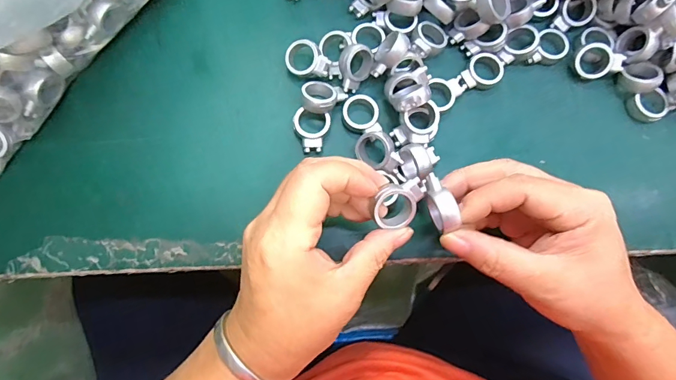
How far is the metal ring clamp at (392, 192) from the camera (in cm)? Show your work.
Edge pixels: (374, 198), (421, 198)
Real span: about 2.7 cm
Span in the image = 421 - 374 = 47 px
Focal length: about 390 px
Depth = focal length * real span / span in the image = 390 * 2.7 / 47 = 22.4 cm
